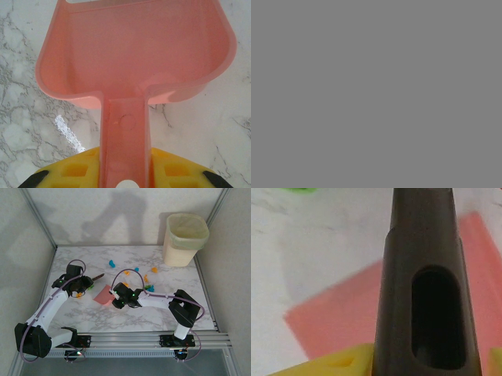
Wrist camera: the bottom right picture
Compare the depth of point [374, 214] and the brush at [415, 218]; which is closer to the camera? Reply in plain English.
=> That would be the brush at [415, 218].
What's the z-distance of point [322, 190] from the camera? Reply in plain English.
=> About 21.9 cm from the camera.
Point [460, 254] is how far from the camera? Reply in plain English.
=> Point [460, 254] sits about 10.5 cm away.
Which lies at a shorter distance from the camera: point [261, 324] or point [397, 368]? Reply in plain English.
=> Point [397, 368] sits closer.
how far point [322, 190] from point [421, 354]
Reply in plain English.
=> 15.8 cm or so.
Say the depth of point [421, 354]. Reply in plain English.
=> Maybe 8.6 cm.
